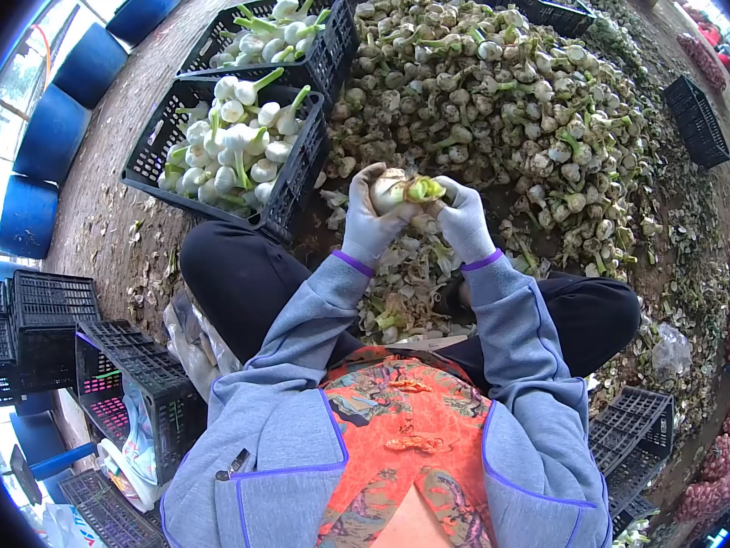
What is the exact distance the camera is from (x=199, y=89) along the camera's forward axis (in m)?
0.555

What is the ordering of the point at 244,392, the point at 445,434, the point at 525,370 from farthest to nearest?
the point at 525,370
the point at 244,392
the point at 445,434

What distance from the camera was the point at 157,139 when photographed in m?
0.579

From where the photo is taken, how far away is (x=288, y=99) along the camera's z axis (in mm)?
512

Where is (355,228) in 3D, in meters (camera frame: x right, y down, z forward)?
(-0.013, -0.059, 0.364)

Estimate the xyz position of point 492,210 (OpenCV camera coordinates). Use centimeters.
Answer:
(38.1, -19.0, 76.7)

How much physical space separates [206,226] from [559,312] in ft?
1.816

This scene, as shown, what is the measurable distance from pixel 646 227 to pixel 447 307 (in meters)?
0.862

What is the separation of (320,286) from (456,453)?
249 millimetres

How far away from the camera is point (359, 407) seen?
0.252 meters

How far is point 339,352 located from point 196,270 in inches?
10.82

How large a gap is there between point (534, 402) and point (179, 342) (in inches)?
33.40

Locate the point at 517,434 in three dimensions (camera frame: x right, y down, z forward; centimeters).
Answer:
(14.1, 15.2, 20.4)

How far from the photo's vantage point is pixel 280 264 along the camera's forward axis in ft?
1.339

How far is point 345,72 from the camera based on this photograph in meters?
0.694

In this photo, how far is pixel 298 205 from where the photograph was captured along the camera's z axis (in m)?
0.684

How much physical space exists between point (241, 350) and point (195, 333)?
16.79 inches

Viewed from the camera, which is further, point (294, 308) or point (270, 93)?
point (270, 93)

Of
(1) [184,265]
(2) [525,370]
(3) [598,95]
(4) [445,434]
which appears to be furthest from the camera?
(3) [598,95]

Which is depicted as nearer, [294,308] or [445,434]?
[445,434]

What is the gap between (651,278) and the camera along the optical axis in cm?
64.5

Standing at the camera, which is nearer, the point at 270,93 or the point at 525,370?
the point at 525,370

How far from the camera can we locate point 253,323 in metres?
0.382
